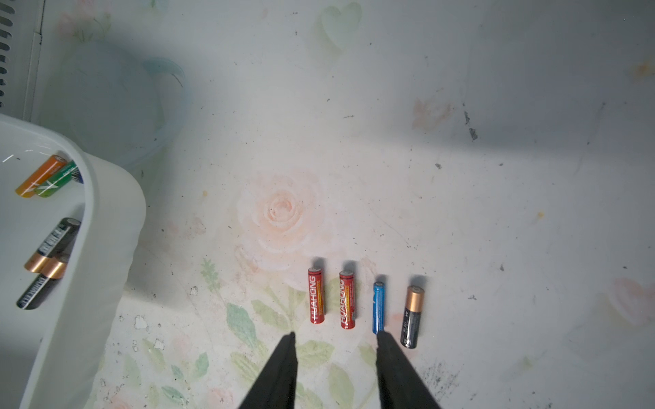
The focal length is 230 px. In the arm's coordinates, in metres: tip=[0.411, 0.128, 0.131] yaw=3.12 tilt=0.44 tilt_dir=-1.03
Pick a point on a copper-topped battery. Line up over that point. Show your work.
Copper-topped battery: at (415, 291)
Going straight down, the gripper lands at: (361, 255)
Gap right in the picture ≈ 0.047 m
Gap up in the picture ≈ -0.023 m
Picture right, in the arm's axes = (cos(yaw), sin(yaw)) = (cos(3.12), sin(3.12)) = (-1.000, 0.022)
Picture up, in the arm's axes = (-sin(yaw), cos(yaw)) = (-0.022, -1.000)
Move = gap right * picture right + gap up * picture up = 0.047 * (-1.000, 0.022) + (-0.023) * (-0.022, -1.000) = (-0.046, 0.024) m
Target = tip + move = (0.411, 0.128) + (-0.046, 0.024) = (0.365, 0.152) m
Length of the move = sqrt((-0.046)^2 + 0.024^2) = 0.052 m
Lined up to begin with (within 0.02 m)? 0.052 >= 0.02, so no
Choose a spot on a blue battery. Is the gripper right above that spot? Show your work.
Blue battery: at (378, 287)
Going straight down, the gripper lands at: (361, 255)
Gap right in the picture ≈ 0.017 m
Gap up in the picture ≈ -0.024 m
Picture right, in the arm's axes = (cos(yaw), sin(yaw)) = (cos(3.12), sin(3.12)) = (-1.000, 0.022)
Picture up, in the arm's axes = (-sin(yaw), cos(yaw)) = (-0.022, -1.000)
Move = gap right * picture right + gap up * picture up = 0.017 * (-1.000, 0.022) + (-0.024) * (-0.022, -1.000) = (-0.016, 0.024) m
Target = tip + move = (0.411, 0.128) + (-0.016, 0.024) = (0.395, 0.152) m
Length of the move = sqrt((-0.016)^2 + 0.024^2) = 0.029 m
Lined up (within 0.02 m)? 0.029 >= 0.02, so no
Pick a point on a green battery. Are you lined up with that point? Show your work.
Green battery: at (62, 176)
Going straight down, the gripper lands at: (361, 255)
Gap right in the picture ≈ -0.281 m
Gap up in the picture ≈ 0.067 m
Picture right, in the arm's axes = (cos(yaw), sin(yaw)) = (cos(3.12), sin(3.12)) = (-1.000, 0.022)
Picture up, in the arm's axes = (-sin(yaw), cos(yaw)) = (-0.022, -1.000)
Move = gap right * picture right + gap up * picture up = -0.281 * (-1.000, 0.022) + 0.067 * (-0.022, -1.000) = (0.280, -0.073) m
Target = tip + move = (0.411, 0.128) + (0.280, -0.073) = (0.691, 0.055) m
Length of the move = sqrt(0.280^2 + (-0.073)^2) = 0.289 m
Lined up (within 0.02 m)? 0.289 >= 0.02, so no
